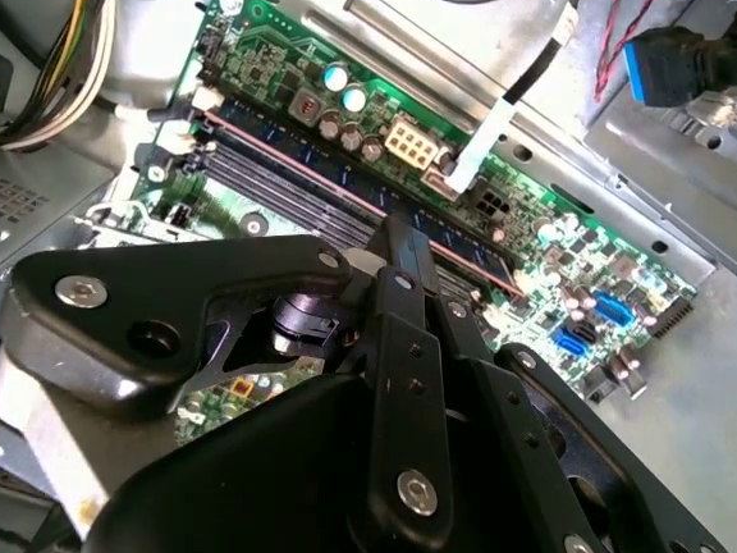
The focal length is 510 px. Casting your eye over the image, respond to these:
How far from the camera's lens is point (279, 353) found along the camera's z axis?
0.108m

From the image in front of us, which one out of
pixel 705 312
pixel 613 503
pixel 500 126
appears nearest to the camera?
pixel 613 503

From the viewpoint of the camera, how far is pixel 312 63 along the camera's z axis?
7.25 inches

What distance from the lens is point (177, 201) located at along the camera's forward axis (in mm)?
210

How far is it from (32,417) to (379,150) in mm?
146

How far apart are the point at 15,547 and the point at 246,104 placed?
8.29 inches

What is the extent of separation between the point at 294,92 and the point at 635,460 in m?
0.160

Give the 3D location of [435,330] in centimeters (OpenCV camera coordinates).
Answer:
(1.6, 1.3, 11.7)

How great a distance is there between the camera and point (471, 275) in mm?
226

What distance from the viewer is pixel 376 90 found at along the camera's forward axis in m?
0.190

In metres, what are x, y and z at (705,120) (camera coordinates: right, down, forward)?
(0.095, -0.044, 0.139)

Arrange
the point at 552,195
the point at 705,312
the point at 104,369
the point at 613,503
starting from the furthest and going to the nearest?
1. the point at 705,312
2. the point at 552,195
3. the point at 613,503
4. the point at 104,369

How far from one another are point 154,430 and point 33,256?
3.0 centimetres

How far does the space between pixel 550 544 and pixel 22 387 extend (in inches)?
2.81

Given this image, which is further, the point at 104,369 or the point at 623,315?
the point at 623,315

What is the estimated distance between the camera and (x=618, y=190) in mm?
225

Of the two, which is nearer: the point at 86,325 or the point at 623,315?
the point at 86,325

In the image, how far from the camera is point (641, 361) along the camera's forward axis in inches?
9.89

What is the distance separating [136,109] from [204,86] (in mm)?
36

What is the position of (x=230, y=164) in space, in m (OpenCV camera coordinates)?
(-0.054, -0.044, 0.199)

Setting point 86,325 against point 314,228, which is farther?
point 314,228

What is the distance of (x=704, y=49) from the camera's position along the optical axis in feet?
0.448

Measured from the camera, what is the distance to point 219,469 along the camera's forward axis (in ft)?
0.202
